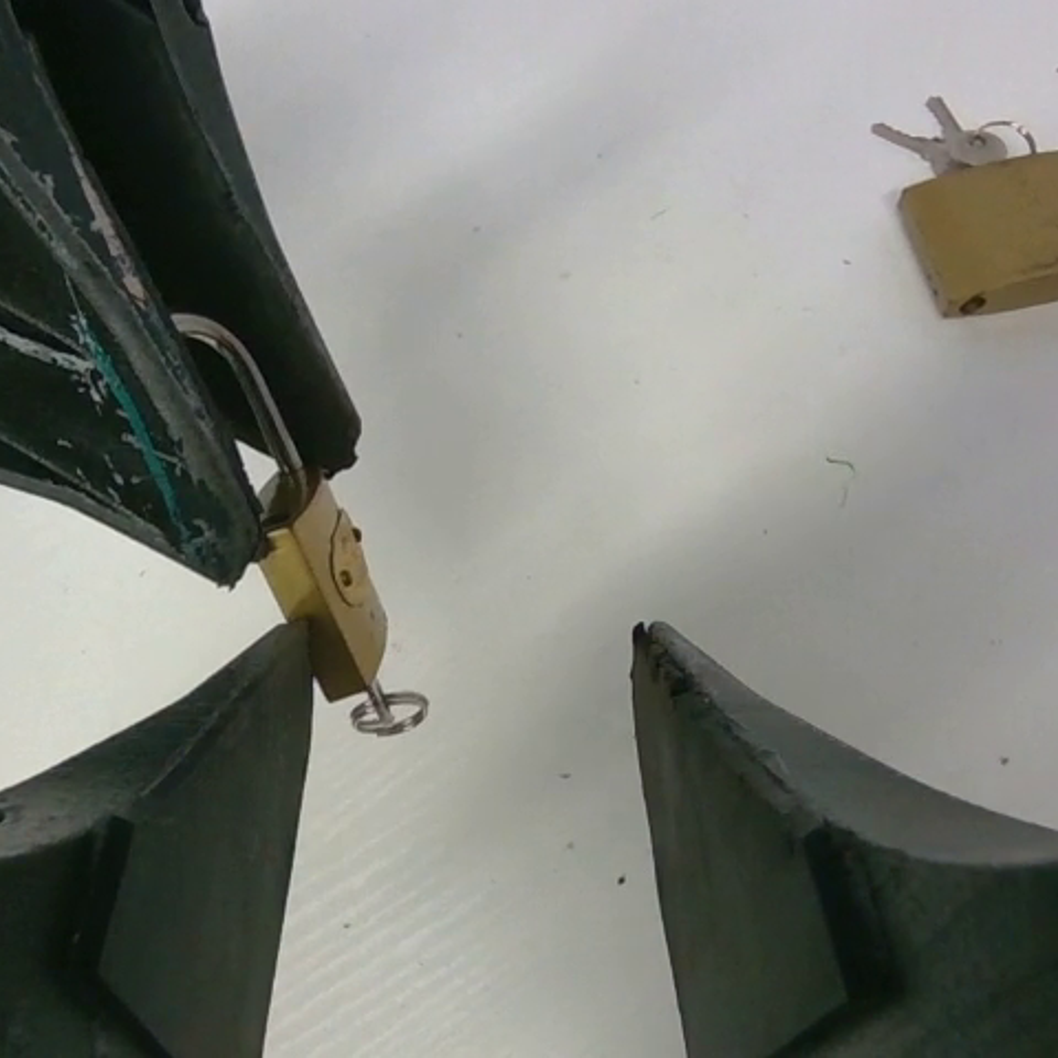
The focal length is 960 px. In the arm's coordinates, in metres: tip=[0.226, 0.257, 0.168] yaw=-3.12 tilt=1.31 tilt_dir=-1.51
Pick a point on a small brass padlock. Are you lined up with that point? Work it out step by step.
Small brass padlock: at (311, 563)
Where the gripper would land if lowered straight down: (559, 793)
Error right in the image ≈ -0.024 m
Error up in the image ≈ 0.013 m
Image right, in the arm's axes = (cos(yaw), sin(yaw)) = (cos(-3.12), sin(-3.12)) = (-1.000, -0.022)
Image up, in the arm's axes = (-sin(yaw), cos(yaw)) = (0.022, -1.000)
Move = error right × image right + error up × image up = -0.024 × (-1.000, -0.022) + 0.013 × (0.022, -1.000) = (0.024, -0.012) m
New position = tip + move = (0.226, 0.257) + (0.024, -0.012) = (0.250, 0.245) m
Distance to move = √(0.024² + (-0.012)²) = 0.027 m
Lined up (within 0.02 m)? 0.027 ≥ 0.02, so no
